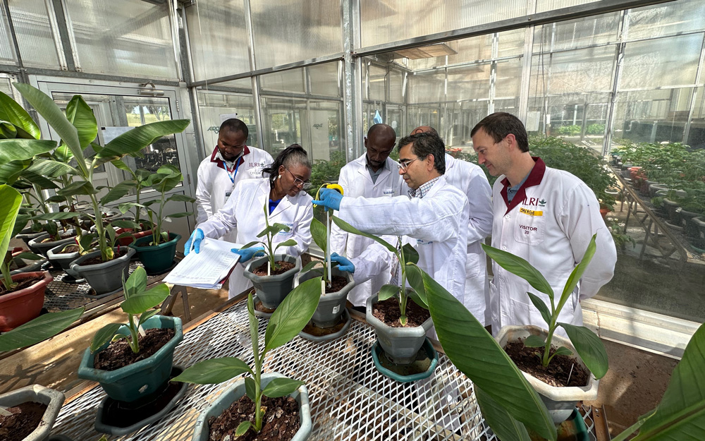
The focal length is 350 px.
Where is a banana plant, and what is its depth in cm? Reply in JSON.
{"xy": [273, 339], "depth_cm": 78.9}
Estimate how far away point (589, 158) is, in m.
2.059
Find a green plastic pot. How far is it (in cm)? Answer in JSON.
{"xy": [139, 370], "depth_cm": 87.9}
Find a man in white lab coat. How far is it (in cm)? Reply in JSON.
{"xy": [538, 224], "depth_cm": 152.6}
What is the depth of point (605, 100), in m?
1.915
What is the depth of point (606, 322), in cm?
227.3
